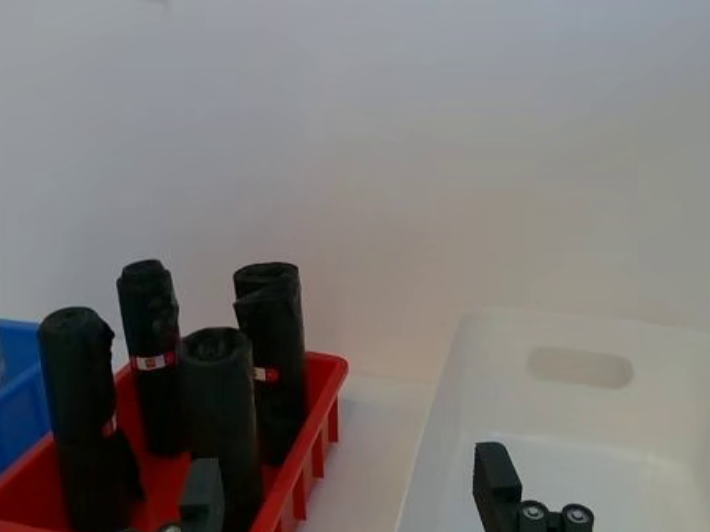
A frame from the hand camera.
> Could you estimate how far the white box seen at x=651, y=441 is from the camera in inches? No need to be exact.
19 inches.
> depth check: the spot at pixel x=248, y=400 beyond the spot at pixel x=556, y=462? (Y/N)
N
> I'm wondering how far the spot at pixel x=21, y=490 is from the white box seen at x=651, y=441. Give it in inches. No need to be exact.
Around 18 inches.
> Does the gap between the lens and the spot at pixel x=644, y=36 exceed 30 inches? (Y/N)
N
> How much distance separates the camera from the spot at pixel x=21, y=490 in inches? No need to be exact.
Estimated at 15 inches.
